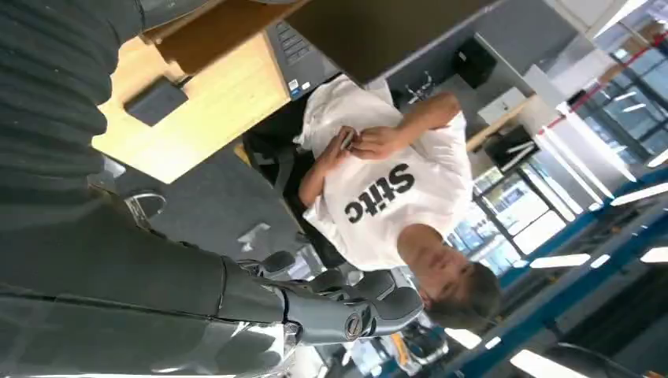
> How long would a straight line from the surface at (439, 194) to the surface at (191, 52) be in centimetres? Leave out the unit.
67.4
> Which of the two, the surface at (191, 52) or the surface at (439, 194), is further from the camera?
surface at (439, 194)
